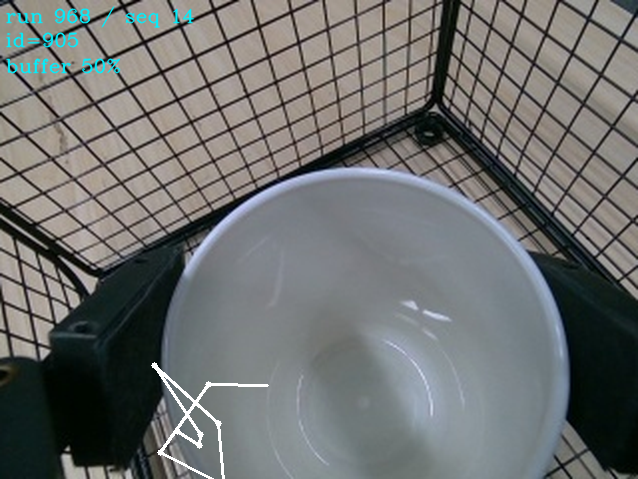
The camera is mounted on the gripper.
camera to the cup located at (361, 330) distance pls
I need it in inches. Approx. 4.3 in
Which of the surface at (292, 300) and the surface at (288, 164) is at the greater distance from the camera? The surface at (288, 164)
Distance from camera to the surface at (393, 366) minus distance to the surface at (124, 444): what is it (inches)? Approx. 2.0 in
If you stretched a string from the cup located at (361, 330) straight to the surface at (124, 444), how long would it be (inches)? Approx. 2.5 in
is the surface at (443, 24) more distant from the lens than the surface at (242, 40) No
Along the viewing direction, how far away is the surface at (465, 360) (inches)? Approx. 3.7 in
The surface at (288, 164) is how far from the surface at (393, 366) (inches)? Approx. 5.8 in
